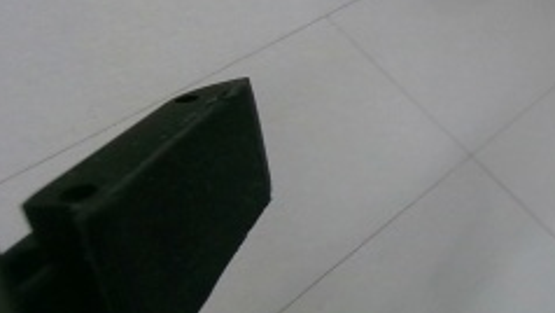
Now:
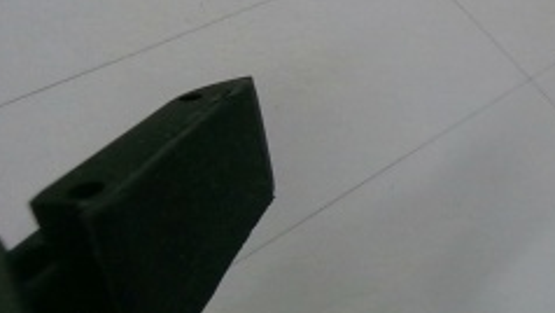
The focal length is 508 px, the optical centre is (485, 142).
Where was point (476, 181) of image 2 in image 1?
[417, 285]
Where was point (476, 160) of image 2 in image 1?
[416, 259]
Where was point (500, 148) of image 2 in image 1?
[441, 241]
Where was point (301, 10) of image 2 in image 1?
hidden
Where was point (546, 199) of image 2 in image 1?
[496, 296]
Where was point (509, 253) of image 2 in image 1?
out of view
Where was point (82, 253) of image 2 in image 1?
on the gripper
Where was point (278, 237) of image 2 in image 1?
out of view
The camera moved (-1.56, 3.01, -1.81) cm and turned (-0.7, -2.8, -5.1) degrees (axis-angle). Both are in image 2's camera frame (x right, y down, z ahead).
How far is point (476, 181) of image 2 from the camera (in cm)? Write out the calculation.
Match in image 1: (417, 285)
Lens distortion: small
With the camera's turn undone = (417, 285) rotated by (0.7, 2.8, 5.1) degrees = (430, 272)
Parallax in y = 272 − 181 = 91 px
Pixels from centre = 272 − 142 = 130 px
Depth = (focal length × move down − pixels from centre × move ahead) ÷ parallax = (508 × 3.01 − 130 × (-1.81)) ÷ 91 = (1529.08 − (-235.3)) ÷ 91 = 1764.38 ÷ 91 = 19.4 cm
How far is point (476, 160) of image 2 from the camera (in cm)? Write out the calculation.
Match in image 1: (416, 259)
Lens distortion: small
With the camera's turn undone = (416, 259) rotated by (0.7, 2.8, 5.1) degrees = (432, 246)
Parallax in y = 246 − 160 = 86 px
Pixels from centre = 246 − 142 = 104 px
Depth = (focal length × move down − pixels from centre × move ahead) ÷ parallax = (508 × 3.01 − 104 × (-1.81)) ÷ 86 = (1529.08 − (-188.24)) ÷ 86 = 1717.32 ÷ 86 = 20.0 cm
